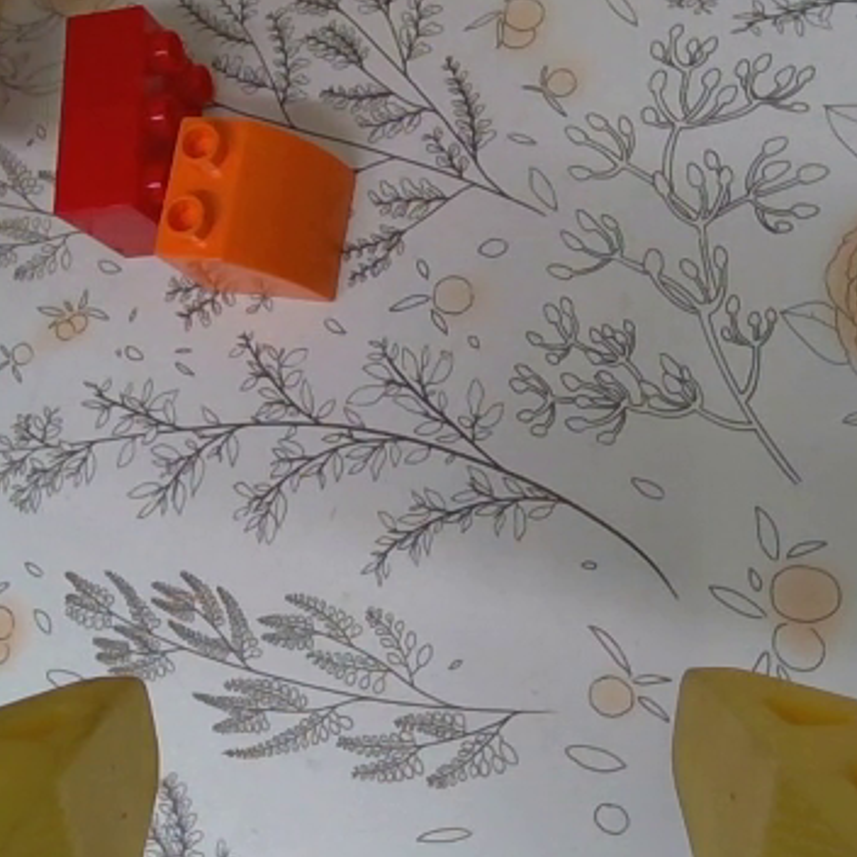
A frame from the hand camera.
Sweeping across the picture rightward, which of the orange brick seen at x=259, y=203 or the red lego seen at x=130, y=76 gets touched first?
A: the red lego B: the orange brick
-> A
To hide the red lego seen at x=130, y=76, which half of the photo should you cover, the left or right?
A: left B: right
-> A
